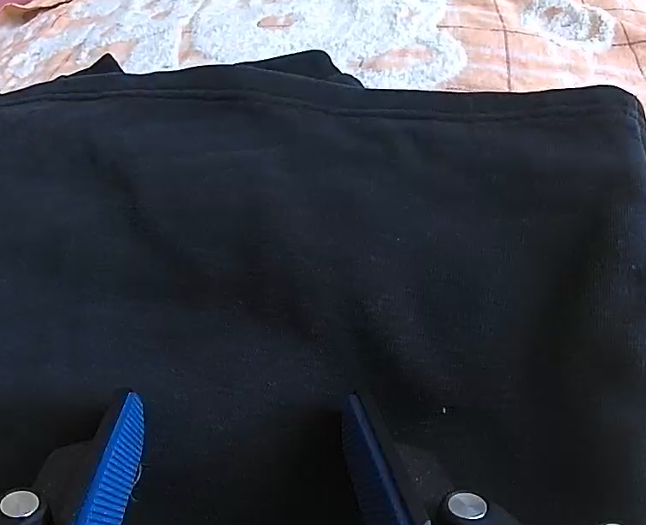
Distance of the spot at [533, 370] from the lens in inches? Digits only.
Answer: 4.5
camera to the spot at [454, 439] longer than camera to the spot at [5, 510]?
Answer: Yep
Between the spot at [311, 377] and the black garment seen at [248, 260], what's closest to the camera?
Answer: spot at [311, 377]
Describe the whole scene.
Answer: A piece of black fabric with a stitched hem is spread out over a peach-orange and white patterned cloth. It covers most of the view, with the patterned cloth showing along the top. Two gripper fingers with blue ridged pads reach in from the bottom edge.
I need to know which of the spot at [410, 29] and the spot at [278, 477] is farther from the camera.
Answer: spot at [410, 29]
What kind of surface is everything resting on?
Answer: It is resting on a patterned cloth in peach-orange and white.
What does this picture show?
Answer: It shows a black piece of cloth laid on a patterned orange and white covering, with a gripper's two blue-padded fingers in front of it.
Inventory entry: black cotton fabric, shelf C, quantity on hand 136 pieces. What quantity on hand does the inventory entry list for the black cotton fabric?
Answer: The entry lists 136 pieces on hand.
